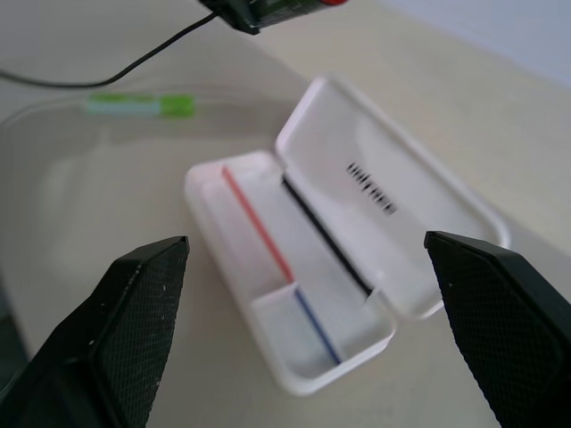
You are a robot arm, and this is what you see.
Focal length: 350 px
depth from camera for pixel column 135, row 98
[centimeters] 34.2
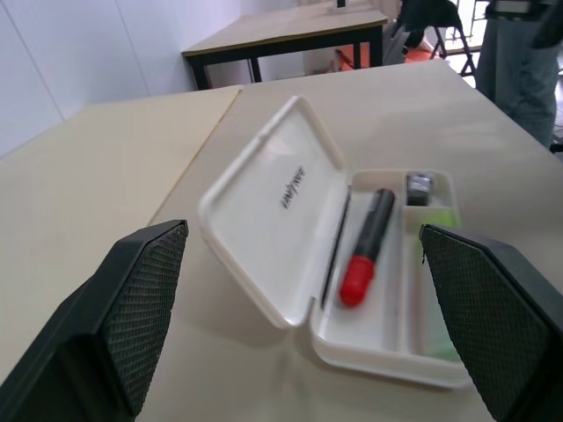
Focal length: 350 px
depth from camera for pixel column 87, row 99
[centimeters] 77.2
